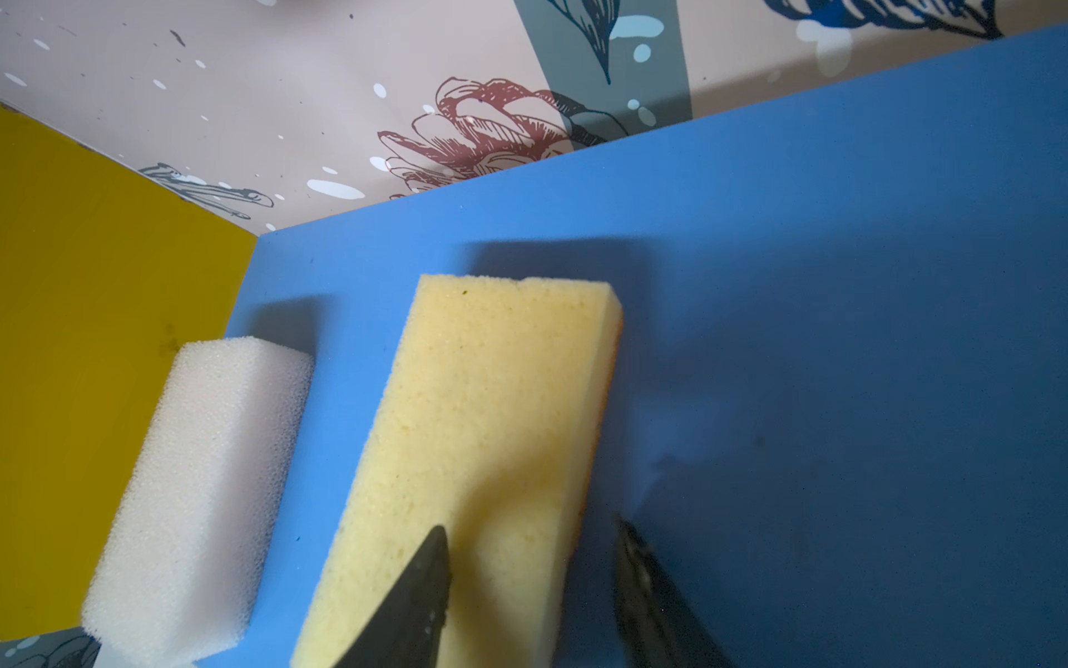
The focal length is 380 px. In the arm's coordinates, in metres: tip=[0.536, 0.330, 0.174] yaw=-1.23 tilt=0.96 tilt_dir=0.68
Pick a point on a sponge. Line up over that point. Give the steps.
Sponge: at (176, 580)
Going straight down, the gripper lands at: (528, 542)
Offset right in the picture ≈ -0.136 m
Offset up in the picture ≈ -0.015 m
Picture right, in the arm's axes = (cos(yaw), sin(yaw)) = (cos(-1.23), sin(-1.23)) = (0.334, -0.942)
Picture up, in the arm's axes = (-sin(yaw), cos(yaw)) = (0.942, 0.334)
Move = offset right * picture right + offset up * picture up = -0.136 * (0.334, -0.942) + (-0.015) * (0.942, 0.334) = (-0.060, 0.123) m
Target = tip + move = (0.536, 0.330) + (-0.060, 0.123) = (0.476, 0.453) m
Distance to move = sqrt((-0.060)^2 + 0.123^2) = 0.137 m
Lined up before the move (within 0.02 m)? 0.137 >= 0.02, so no
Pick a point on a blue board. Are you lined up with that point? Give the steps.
Blue board: at (825, 240)
Going straight down, the gripper lands at: (528, 542)
Offset right in the picture ≈ 0.082 m
Offset up in the picture ≈ 0.066 m
Picture right, in the arm's axes = (cos(yaw), sin(yaw)) = (cos(-1.23), sin(-1.23)) = (0.334, -0.942)
Picture up, in the arm's axes = (-sin(yaw), cos(yaw)) = (0.942, 0.334)
Move = offset right * picture right + offset up * picture up = 0.082 * (0.334, -0.942) + 0.066 * (0.942, 0.334) = (0.090, -0.055) m
Target = tip + move = (0.536, 0.330) + (0.090, -0.055) = (0.626, 0.275) m
Distance to move = sqrt(0.090^2 + (-0.055)^2) = 0.105 m
Lined up (within 0.02 m)? 0.105 >= 0.02, so no
